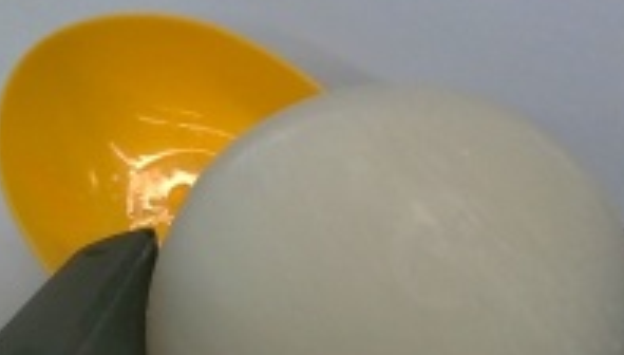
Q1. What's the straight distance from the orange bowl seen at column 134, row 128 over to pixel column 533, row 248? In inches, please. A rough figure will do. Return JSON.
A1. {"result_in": 6}

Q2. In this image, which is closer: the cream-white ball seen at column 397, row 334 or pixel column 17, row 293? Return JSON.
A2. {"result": "cream-white ball seen at column 397, row 334"}

